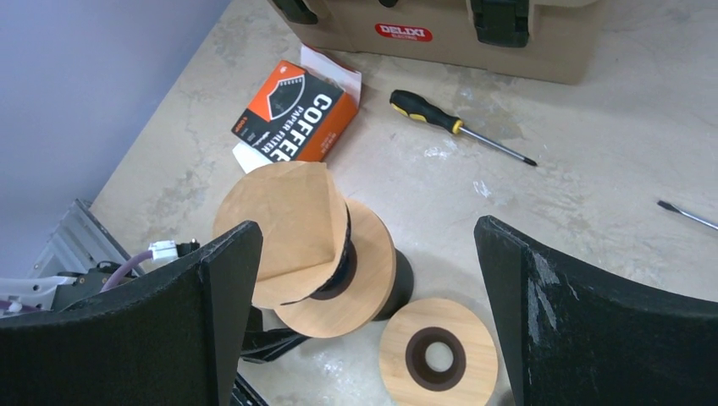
**Question:** Measure pixel (393, 345) to pixel (356, 134), straight line. Give it in cm. Answer in JSON.
**Answer:** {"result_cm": 28.3}

**Question:** Say the depth of pixel (356, 134). Give it in cm. Answer in JSON.
**Answer:** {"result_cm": 51.5}

**Question:** Which is closer to where the photo was taken from, pixel (201, 239) or pixel (53, 294)? Answer in JSON.
**Answer:** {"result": "pixel (53, 294)"}

**Question:** Please give distance of pixel (700, 51) from pixel (53, 294). Give it in cm. Answer in JSON.
**Answer:** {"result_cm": 68.1}

**Question:** What's the depth to pixel (599, 260) (cm)? Answer in JSON.
**Answer:** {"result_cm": 36.4}

**Question:** Any idea how far pixel (201, 239) is from pixel (599, 260) (cm)? Answer in JSON.
**Answer:** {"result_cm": 52.1}

